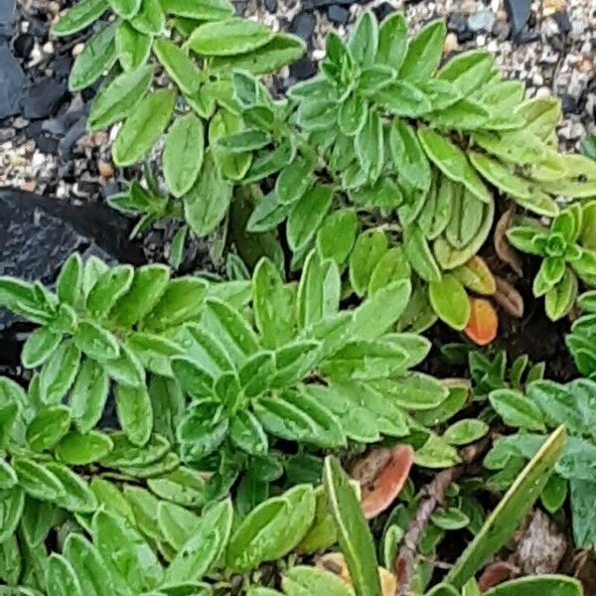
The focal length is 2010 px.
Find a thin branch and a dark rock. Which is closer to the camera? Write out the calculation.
Thin branch: pixel (426, 512), depth ≈ 42.9 cm
Dark rock: pixel (44, 98), depth ≈ 52.2 cm
Compare the depths: 42.9 < 52.2
Closer: thin branch
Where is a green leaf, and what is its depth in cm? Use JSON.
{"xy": [510, 512], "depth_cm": 37.4}
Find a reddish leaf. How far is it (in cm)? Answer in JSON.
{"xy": [382, 477], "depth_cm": 42.3}
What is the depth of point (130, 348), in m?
0.414
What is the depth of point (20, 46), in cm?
53.1
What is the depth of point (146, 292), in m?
0.418
